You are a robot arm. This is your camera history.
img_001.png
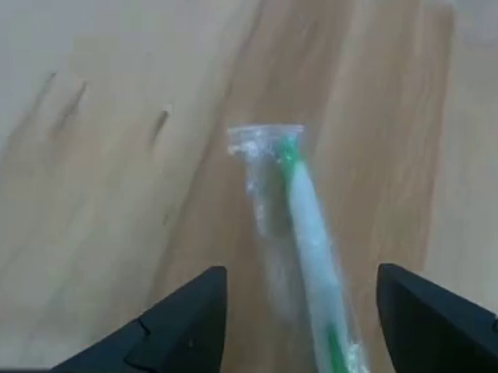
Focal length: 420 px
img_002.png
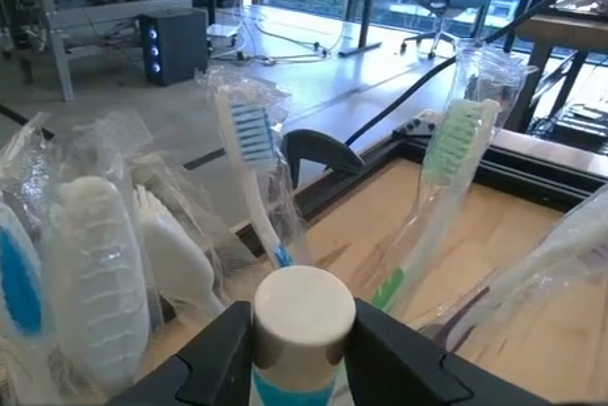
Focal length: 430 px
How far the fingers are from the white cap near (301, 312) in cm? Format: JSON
{"result_cm": 2.1}

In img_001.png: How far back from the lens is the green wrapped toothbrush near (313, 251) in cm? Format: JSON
{"result_cm": 12.6}

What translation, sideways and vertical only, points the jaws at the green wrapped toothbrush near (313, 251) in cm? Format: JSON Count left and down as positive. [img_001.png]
{"left_cm": -0.3, "down_cm": 0.0}

